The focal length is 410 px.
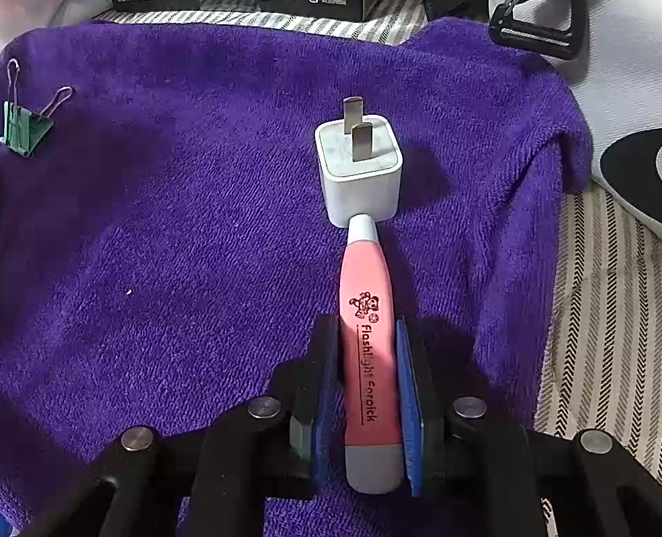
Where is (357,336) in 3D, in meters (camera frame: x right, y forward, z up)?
(0.008, 0.119, -0.020)

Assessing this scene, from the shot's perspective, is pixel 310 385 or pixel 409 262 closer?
pixel 310 385

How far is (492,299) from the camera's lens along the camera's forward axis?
0.117 metres

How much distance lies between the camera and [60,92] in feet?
0.661

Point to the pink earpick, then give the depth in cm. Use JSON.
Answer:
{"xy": [370, 358], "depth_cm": 11.5}

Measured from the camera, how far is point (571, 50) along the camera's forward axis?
103 mm

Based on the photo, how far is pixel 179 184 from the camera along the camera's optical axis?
163mm

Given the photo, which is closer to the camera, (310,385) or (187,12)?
(310,385)

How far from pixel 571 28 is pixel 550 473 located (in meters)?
0.125

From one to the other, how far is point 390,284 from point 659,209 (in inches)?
4.20

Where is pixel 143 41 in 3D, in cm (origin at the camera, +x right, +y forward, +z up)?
(-10.0, 17.4, 11.3)

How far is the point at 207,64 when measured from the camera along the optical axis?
0.562ft

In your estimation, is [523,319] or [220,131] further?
[220,131]

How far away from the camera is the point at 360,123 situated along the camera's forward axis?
4.88 inches

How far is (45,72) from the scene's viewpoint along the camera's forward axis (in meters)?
0.198

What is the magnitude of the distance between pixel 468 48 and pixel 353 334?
0.116 meters

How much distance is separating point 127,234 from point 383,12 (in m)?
0.198

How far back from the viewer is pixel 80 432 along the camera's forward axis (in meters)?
0.121
